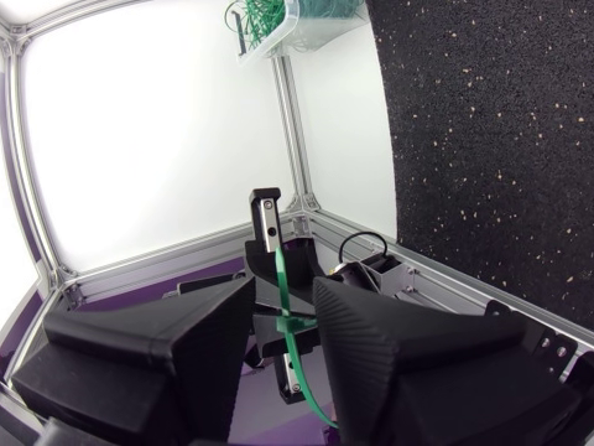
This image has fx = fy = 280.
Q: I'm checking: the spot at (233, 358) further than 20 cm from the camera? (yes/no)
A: No.
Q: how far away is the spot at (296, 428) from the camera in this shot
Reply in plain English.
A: About 110.8 cm.
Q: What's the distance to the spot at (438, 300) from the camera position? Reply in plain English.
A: About 41.5 cm from the camera.
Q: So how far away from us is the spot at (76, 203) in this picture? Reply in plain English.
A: The depth is 56.4 cm.
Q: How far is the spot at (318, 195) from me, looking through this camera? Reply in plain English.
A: The camera is 77.6 cm from the spot at (318, 195).
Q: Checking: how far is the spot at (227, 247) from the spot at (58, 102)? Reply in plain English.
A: It comes to 61.4 cm.
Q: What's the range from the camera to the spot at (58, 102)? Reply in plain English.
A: It's about 47.1 cm away.
